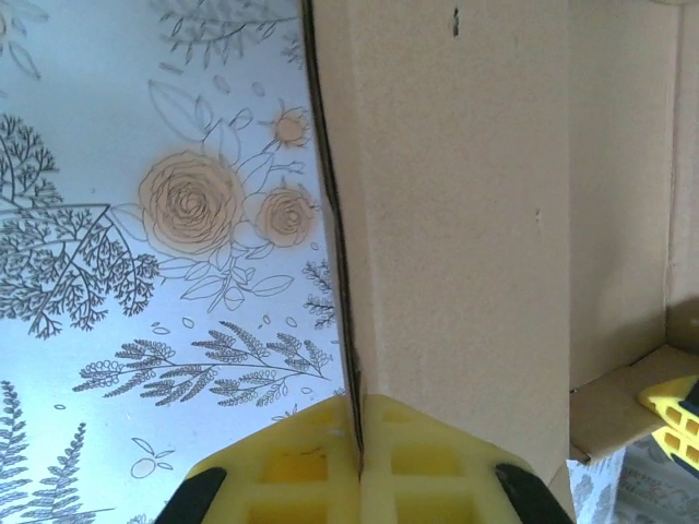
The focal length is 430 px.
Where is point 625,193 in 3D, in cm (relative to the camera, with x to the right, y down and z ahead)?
(18.9, -4.8, 29.3)

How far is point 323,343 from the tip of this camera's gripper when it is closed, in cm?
11.9

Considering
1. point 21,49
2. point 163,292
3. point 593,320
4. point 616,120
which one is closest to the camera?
point 21,49

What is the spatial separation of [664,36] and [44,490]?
42.0 centimetres

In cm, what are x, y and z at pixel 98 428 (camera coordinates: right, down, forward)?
(-9.2, 6.0, 15.1)

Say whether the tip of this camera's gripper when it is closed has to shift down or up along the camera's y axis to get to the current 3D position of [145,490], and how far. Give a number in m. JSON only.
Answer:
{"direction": "down", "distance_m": 0.055}

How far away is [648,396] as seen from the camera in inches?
11.34

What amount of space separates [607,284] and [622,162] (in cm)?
8.6

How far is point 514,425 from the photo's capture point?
0.21 meters

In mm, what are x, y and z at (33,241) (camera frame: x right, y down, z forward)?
(-101, -7, 133)

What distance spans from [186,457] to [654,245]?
35.4 cm

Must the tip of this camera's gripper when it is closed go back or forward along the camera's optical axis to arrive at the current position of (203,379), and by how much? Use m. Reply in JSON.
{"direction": "forward", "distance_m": 0.081}

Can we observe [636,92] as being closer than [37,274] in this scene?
No

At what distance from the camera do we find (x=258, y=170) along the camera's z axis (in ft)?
0.59

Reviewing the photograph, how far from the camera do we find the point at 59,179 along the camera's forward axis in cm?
13.5

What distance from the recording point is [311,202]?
7.77 inches

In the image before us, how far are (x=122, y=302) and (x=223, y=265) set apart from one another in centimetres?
3.9

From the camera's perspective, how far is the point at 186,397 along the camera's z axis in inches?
6.72

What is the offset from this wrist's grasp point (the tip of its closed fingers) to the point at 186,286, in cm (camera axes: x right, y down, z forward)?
(-6.7, -2.5, 7.2)

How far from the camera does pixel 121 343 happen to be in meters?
0.15

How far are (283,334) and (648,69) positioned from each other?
295mm

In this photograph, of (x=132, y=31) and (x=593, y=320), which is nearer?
(x=132, y=31)

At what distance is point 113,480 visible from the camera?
15.7cm

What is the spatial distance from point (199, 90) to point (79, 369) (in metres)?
0.11

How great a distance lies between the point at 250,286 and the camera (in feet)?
0.60

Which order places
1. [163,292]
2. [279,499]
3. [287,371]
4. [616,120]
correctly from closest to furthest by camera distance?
1. [279,499]
2. [163,292]
3. [287,371]
4. [616,120]
